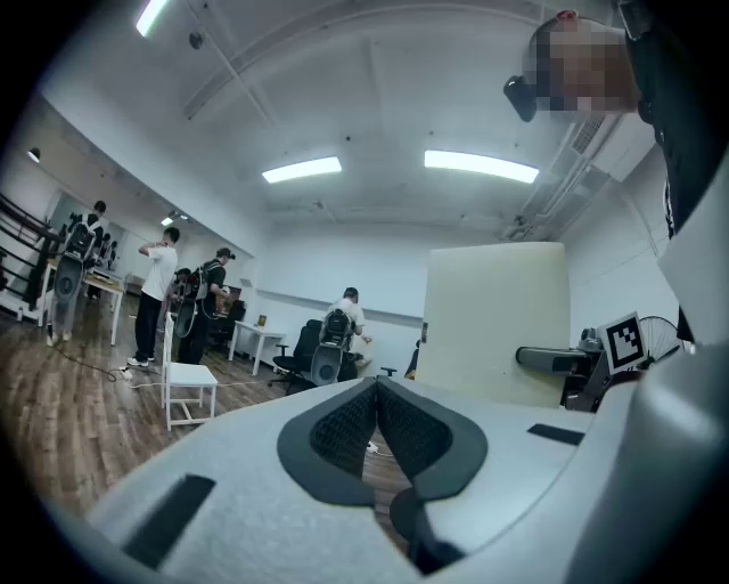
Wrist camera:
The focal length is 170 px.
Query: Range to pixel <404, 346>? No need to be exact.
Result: 8 feet or so.
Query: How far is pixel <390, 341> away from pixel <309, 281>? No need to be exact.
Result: My estimate is 6 feet.
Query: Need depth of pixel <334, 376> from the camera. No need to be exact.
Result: Roughly 5 feet.
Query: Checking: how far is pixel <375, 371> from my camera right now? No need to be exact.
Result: About 8 feet.
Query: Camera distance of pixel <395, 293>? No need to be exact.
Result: Maybe 9 feet.
